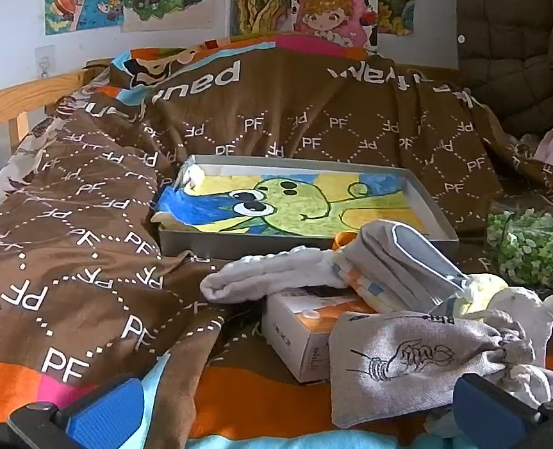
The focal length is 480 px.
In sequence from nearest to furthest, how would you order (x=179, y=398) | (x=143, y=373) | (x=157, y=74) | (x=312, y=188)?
(x=179, y=398), (x=143, y=373), (x=312, y=188), (x=157, y=74)

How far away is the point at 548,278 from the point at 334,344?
0.32 metres

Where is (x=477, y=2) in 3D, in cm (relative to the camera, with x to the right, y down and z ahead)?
(46.5, -53.4, 97.7)

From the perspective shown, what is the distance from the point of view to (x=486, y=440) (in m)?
0.10

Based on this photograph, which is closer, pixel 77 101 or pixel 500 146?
pixel 500 146

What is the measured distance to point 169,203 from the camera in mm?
584

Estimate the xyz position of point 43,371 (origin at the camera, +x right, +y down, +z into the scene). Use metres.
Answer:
(-0.162, 0.098, 0.293)

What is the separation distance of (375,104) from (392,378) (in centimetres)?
69.0

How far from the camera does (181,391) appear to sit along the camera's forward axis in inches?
11.15

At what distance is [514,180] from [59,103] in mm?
923

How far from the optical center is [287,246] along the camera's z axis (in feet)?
1.72

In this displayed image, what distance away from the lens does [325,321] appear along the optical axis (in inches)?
13.86

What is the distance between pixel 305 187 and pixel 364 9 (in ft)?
2.61

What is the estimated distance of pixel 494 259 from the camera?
0.53 meters

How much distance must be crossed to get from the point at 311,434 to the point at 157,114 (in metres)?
0.71

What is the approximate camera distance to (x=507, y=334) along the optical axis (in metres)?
0.29

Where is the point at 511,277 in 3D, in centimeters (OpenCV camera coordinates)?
(27.3, 5.8, 50.7)

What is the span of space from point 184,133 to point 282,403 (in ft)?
1.90

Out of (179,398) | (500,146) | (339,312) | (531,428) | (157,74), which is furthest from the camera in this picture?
(157,74)

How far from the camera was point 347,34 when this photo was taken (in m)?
1.28

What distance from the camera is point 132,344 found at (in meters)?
0.35

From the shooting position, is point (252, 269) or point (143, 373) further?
point (252, 269)

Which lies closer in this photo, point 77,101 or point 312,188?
point 312,188
